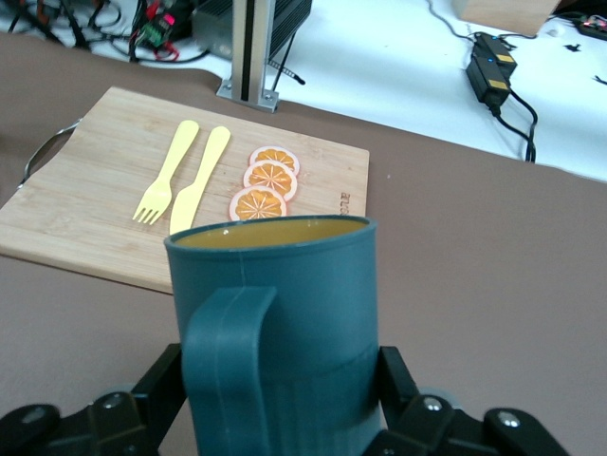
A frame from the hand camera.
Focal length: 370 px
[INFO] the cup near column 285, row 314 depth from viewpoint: 0.113 metres.
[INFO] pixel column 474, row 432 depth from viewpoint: 0.103 metres.
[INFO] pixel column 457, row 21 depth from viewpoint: 0.851 metres.
